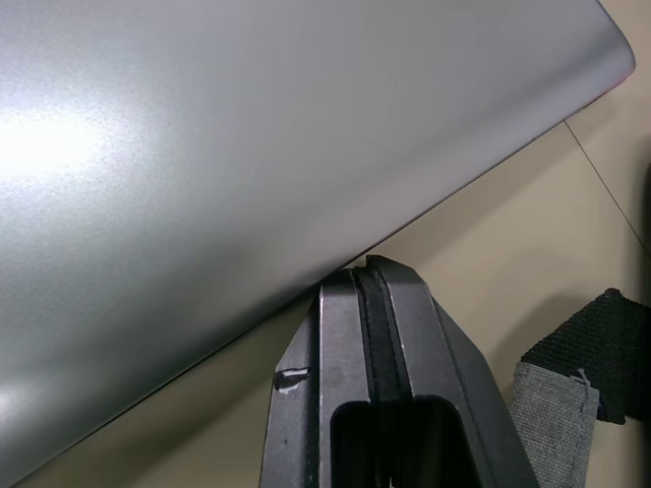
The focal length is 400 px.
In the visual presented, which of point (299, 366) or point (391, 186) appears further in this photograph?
point (391, 186)

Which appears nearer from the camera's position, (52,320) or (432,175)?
(52,320)

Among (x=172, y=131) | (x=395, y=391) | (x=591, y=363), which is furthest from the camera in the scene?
(x=591, y=363)

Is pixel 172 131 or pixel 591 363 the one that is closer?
pixel 172 131

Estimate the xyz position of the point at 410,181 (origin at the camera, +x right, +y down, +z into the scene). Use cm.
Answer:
(2.2, -1.5, 10.1)

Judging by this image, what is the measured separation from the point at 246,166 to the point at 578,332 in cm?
11.0

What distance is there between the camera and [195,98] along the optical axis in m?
0.086

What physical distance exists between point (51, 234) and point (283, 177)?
4.6cm

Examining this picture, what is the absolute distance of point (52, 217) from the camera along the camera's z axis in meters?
0.073

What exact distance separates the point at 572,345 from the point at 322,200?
9.0 centimetres

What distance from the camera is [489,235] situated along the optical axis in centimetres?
13.0

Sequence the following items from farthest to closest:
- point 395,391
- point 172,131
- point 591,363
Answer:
point 591,363, point 172,131, point 395,391

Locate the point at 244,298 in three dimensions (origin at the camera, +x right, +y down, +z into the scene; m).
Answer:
(-0.016, 0.012, 0.082)

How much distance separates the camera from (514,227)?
0.135 metres

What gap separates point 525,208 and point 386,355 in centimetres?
10.1

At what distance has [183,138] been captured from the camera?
0.274 ft

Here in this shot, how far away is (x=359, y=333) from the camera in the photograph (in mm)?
68

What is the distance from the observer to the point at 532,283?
0.131m

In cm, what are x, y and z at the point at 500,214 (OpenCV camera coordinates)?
(6.0, -0.9, 13.4)

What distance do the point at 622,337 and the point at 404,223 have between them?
0.082 m

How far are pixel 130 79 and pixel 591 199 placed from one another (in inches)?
6.36

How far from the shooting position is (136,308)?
0.074 metres

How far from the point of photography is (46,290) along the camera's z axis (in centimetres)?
7.0
